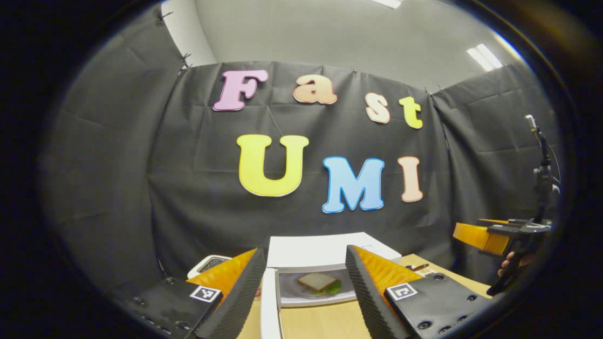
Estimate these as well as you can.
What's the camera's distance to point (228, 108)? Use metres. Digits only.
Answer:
0.829
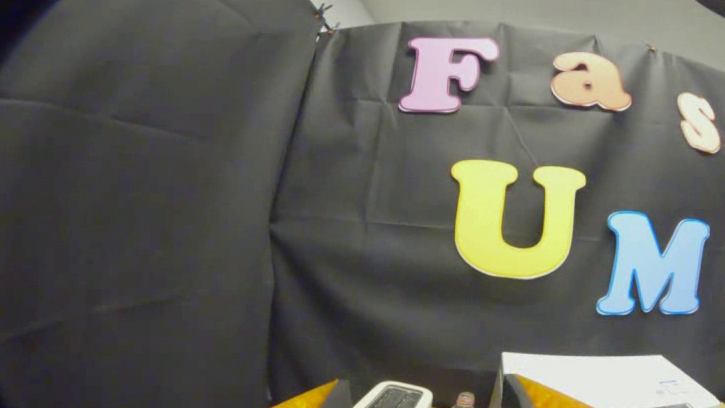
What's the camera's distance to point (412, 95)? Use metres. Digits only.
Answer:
0.913
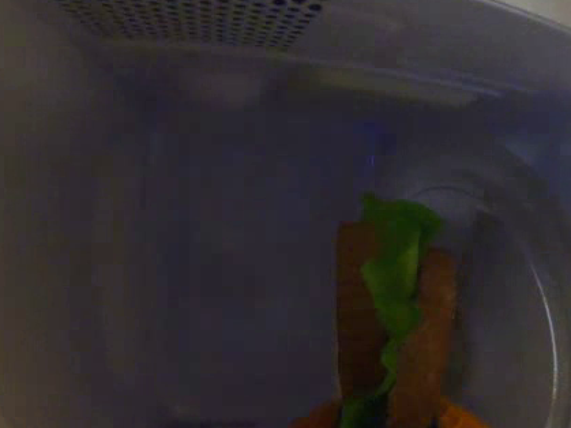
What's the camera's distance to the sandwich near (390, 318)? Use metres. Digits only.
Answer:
0.110
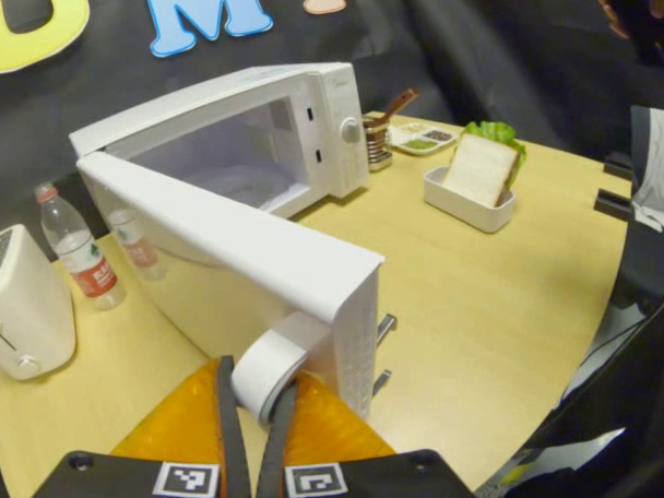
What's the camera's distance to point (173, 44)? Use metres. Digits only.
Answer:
0.602
